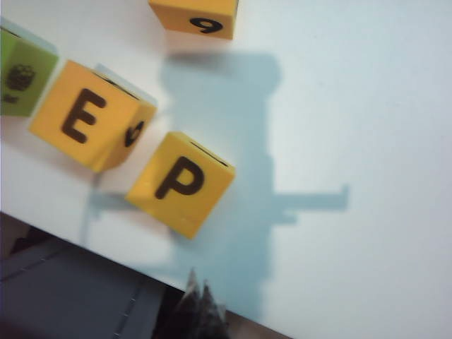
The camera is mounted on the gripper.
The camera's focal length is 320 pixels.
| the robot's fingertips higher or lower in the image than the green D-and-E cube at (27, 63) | lower |
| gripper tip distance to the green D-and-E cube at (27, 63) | 0.198 m |
